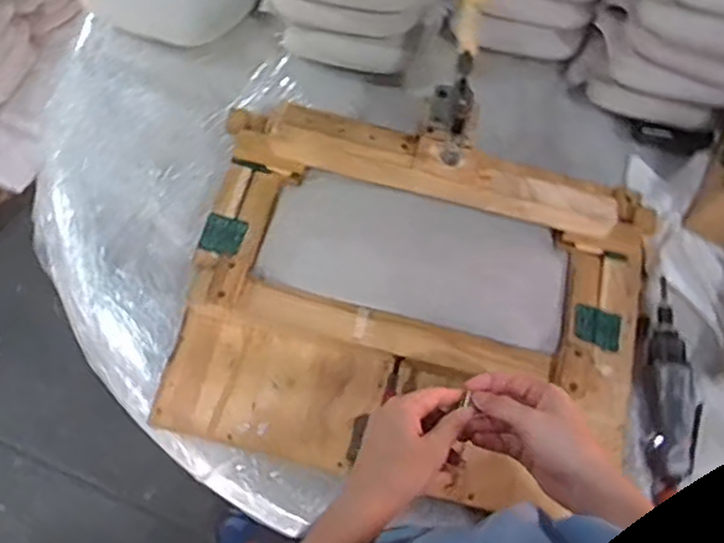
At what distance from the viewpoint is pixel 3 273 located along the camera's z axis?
164.7cm

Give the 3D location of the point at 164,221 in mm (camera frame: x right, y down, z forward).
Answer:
(-253, -64, 897)

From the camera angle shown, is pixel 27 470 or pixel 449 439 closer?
pixel 449 439

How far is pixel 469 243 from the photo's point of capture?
0.823 m

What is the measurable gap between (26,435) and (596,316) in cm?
132.4

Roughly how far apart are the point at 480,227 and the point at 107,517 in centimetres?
114.5

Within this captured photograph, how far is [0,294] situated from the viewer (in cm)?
163.6

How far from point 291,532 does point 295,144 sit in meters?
0.440

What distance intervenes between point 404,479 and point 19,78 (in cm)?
151.2

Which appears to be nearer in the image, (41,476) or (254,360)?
(254,360)

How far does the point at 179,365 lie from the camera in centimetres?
82.0

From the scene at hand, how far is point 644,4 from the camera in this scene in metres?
0.803

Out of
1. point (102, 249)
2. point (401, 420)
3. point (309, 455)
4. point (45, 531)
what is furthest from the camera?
point (45, 531)

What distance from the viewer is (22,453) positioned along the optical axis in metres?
1.573

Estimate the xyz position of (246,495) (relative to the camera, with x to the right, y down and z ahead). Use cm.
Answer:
(-13.4, 25.9, 81.0)

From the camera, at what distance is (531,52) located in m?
0.969

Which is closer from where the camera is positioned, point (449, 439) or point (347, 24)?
point (449, 439)

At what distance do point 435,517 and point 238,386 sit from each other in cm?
27.2

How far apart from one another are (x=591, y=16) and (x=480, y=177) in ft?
0.991

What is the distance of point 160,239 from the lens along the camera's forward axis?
0.889 metres

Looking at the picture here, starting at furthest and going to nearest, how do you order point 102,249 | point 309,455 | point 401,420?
point 102,249, point 309,455, point 401,420

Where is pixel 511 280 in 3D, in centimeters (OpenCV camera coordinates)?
(17.4, 1.1, 81.7)

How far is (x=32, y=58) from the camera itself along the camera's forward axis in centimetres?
170.7
